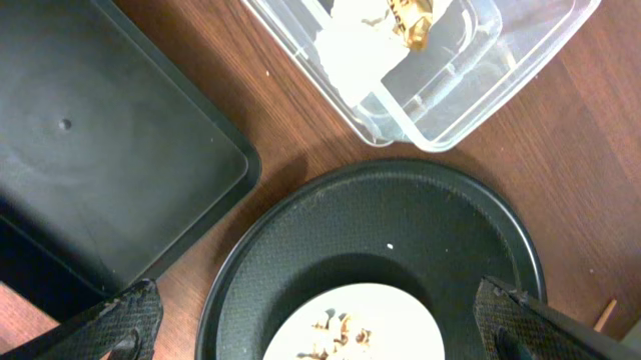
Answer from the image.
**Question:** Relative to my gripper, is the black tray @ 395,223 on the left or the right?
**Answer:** Hmm, right.

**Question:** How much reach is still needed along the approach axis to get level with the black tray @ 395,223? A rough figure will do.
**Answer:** Around 20 centimetres forward.

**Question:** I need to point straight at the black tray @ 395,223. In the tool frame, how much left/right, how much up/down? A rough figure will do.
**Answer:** Move the gripper 7 centimetres right and 11 centimetres down.

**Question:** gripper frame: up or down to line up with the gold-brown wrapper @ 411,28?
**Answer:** Shift up.

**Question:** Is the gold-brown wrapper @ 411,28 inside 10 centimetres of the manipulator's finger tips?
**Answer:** no

